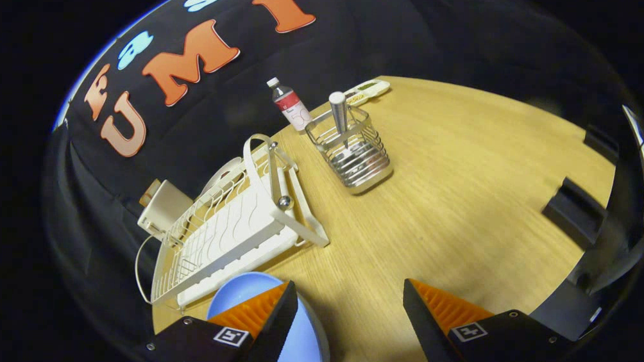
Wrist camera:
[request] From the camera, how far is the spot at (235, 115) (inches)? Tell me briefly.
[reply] Roughly 27.6 inches.
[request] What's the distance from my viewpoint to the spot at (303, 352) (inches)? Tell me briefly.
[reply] Looks like 5.3 inches.
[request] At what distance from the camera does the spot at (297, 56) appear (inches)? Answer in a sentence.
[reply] It's roughly 24.5 inches from the lens.
